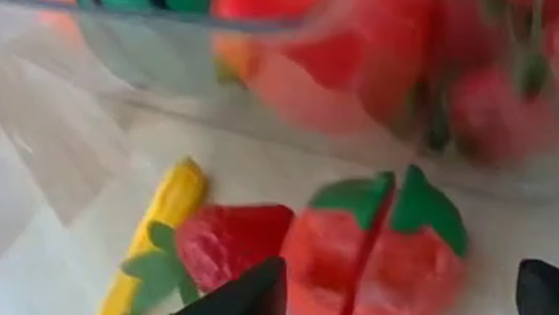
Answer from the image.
In the camera image, which way should you move to go from the strawberry @ 227,243 toward the red split tomato @ 377,265, right or left?
a) left b) right
b) right

If a cloth were dragged sideways across the view toward the right, which would be the final one it met, the strawberry @ 227,243 or the red split tomato @ 377,265?
a) the red split tomato b) the strawberry
a) the red split tomato

